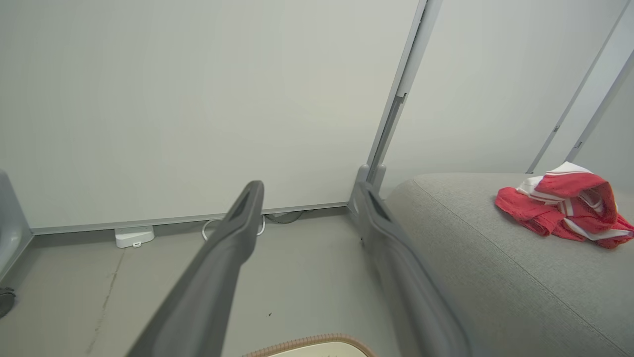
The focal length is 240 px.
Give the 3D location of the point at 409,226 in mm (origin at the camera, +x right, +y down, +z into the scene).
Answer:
(212, 127, 550)

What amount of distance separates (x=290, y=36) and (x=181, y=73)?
0.854 feet

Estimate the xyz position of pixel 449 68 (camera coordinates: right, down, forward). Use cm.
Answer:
(43.3, -33.6, 78.1)

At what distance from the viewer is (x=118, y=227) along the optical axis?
624 millimetres

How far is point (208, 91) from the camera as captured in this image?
0.554m

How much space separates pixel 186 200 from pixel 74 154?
26.2 centimetres

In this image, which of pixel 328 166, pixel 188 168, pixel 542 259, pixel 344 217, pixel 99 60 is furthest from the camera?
pixel 344 217

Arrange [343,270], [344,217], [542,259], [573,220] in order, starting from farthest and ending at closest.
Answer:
[344,217]
[343,270]
[573,220]
[542,259]

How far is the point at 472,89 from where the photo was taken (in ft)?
2.828

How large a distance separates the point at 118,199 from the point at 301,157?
0.489 meters

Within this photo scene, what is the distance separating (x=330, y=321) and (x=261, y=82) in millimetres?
606

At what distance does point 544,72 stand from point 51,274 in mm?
1740

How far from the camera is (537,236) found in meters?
0.410

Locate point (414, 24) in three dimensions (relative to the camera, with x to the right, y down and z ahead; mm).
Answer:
(278, -417, 678)

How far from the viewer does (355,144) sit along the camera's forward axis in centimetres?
80.1

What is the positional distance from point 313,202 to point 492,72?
2.604ft

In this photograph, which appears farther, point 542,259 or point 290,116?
point 290,116

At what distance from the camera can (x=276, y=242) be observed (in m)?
0.771

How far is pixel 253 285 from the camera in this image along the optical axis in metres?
0.624

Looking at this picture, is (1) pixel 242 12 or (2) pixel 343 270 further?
(2) pixel 343 270

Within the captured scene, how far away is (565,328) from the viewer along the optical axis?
29.9 cm

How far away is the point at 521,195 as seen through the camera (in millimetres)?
460

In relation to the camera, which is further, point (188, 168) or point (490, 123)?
point (490, 123)
